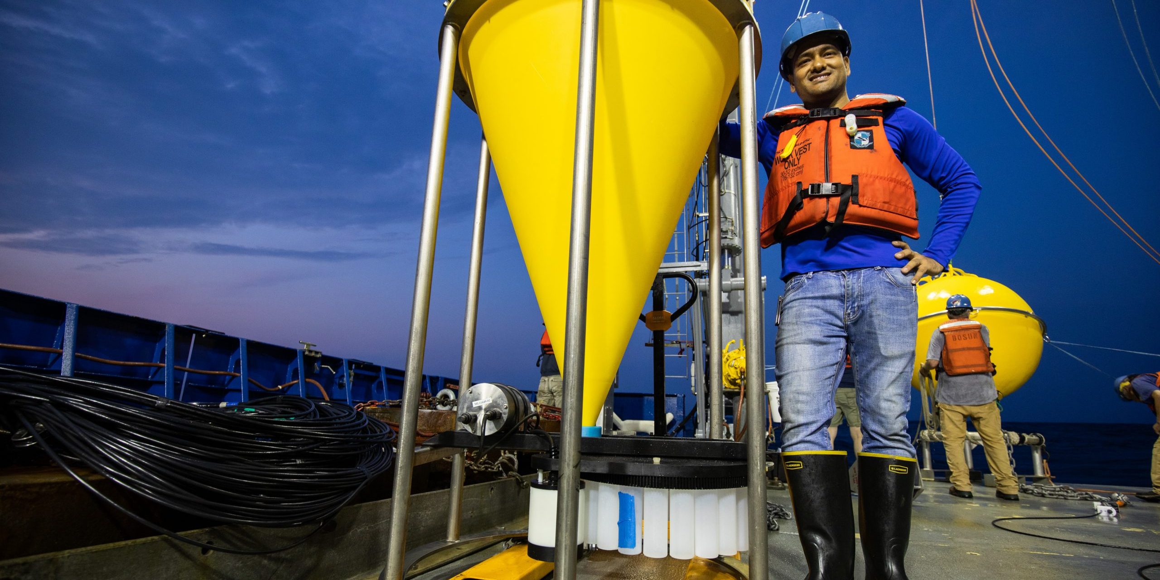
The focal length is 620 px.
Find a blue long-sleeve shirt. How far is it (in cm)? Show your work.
Location: (878, 241)
Edges: (723, 153), (980, 188)
Span in pixels = √((980 - 723)² + (188 - 153)²) = 259 px
Real span ≈ 81.8 cm
Distance = focal length × real span / span in pixels = 620 × 81.8 / 259 = 195.8 cm
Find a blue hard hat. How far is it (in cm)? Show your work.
Location: (809, 30)
Edges: (782, 48), (841, 23)
Span in pixels = √((841 - 782)² + (48 - 23)²) = 64 px
Real span ≈ 20.5 cm
Distance = focal length × real span / span in pixels = 620 × 20.5 / 64 = 198.6 cm
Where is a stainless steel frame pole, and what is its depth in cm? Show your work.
Location: (471, 333)
Edges: (450, 538), (485, 138)
Span in pixels = √((485 - 450)² + (538 - 138)²) = 402 px
Real span ≈ 138.8 cm
Distance = focal length × real span / span in pixels = 620 × 138.8 / 402 = 214.1 cm
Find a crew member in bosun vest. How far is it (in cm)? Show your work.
Location: (968, 398)
Edges: (951, 296), (995, 495)
Span in pixels = √((995 - 951)² + (495 - 296)²) = 204 px
Real span ≈ 158.3 cm
Distance = focal length × real span / span in pixels = 620 × 158.3 / 204 = 481.1 cm
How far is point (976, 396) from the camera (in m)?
4.759
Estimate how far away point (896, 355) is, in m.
1.765
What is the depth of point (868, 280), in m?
1.798
